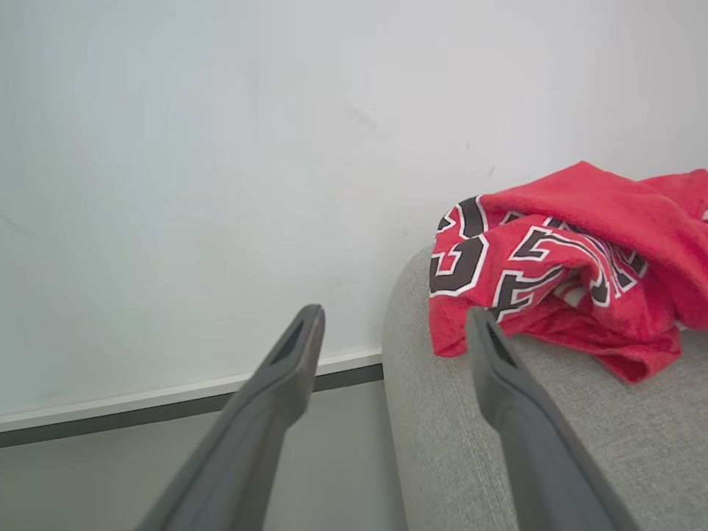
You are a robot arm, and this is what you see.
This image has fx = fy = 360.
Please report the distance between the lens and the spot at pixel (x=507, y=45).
approx. 39 centimetres

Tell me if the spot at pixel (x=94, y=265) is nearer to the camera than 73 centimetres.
yes

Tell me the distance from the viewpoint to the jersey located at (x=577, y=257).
approx. 15 centimetres

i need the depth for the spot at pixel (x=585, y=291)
approx. 17 centimetres

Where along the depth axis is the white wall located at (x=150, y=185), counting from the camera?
approx. 44 centimetres

